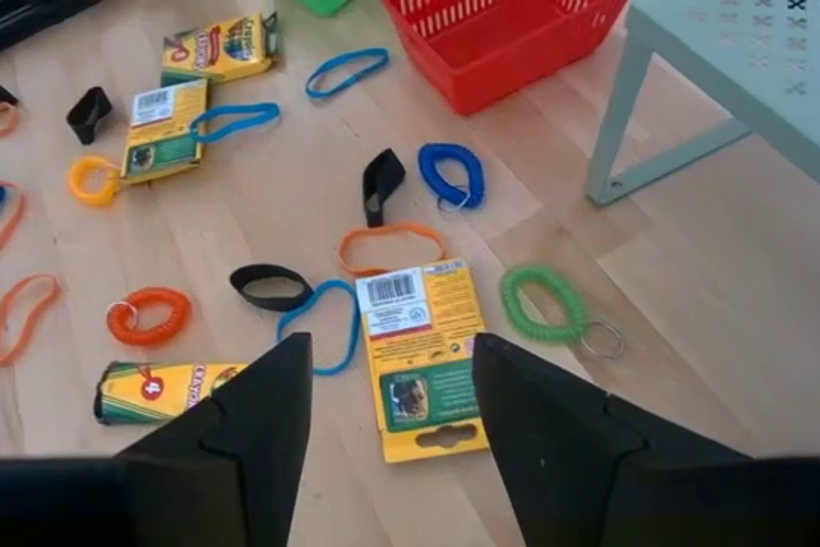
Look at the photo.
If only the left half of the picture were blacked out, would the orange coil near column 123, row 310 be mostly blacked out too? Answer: Yes.
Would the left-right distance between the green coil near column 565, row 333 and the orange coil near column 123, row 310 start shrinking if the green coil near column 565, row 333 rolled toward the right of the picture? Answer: No.
